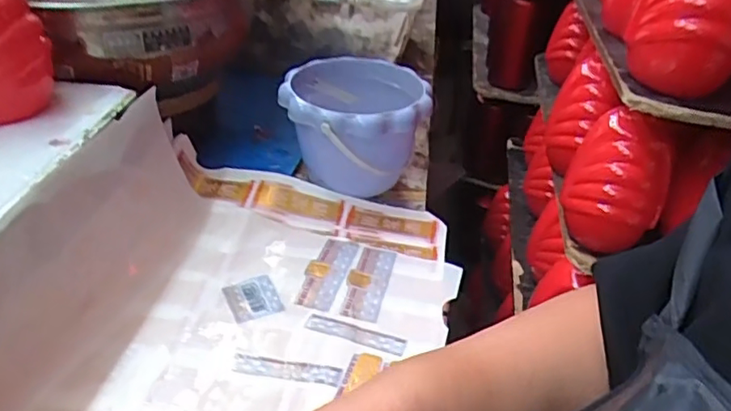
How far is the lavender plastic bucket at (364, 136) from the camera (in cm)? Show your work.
Edges: (277, 102), (432, 102)
Physical size ≈ 17.3 cm
Size in pixels = 432 - 277 = 155 px
Focal length ≈ 590 px
Distance = focal length · physical size / size in pixels = 590 · 17.3 / 155 = 65.9 cm
